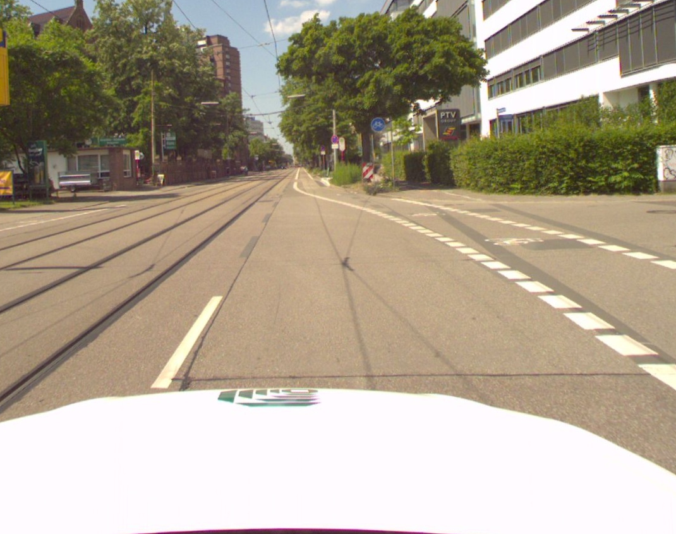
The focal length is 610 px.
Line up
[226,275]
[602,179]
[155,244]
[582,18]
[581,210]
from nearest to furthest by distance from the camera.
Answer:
[226,275]
[155,244]
[581,210]
[602,179]
[582,18]

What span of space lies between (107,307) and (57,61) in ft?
102

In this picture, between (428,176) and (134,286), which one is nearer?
(134,286)

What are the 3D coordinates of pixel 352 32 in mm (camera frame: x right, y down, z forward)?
(667, -11533, 29544)

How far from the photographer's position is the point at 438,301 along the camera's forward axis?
6745mm

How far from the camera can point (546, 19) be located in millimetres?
36139

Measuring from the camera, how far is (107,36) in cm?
6255

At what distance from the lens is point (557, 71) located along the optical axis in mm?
35485

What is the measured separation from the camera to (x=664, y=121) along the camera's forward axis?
1878cm

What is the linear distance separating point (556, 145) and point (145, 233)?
1258 centimetres

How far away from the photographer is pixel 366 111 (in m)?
27.3

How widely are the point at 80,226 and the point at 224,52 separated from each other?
7268mm

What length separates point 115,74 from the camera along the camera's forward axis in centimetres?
6608

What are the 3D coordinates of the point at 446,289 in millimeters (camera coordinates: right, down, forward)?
(1173, 215, 7277)

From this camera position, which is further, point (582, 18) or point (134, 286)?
point (582, 18)

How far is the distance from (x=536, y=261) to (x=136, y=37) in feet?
203

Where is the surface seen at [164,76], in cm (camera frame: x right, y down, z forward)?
(-1939, -2057, 6379)

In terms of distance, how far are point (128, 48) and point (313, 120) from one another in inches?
864

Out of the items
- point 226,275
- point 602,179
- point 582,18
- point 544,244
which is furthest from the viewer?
point 582,18

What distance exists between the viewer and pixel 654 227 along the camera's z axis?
39.2 feet

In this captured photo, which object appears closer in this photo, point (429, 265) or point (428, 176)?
point (429, 265)

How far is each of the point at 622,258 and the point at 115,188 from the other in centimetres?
4219

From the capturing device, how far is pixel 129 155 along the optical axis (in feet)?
162
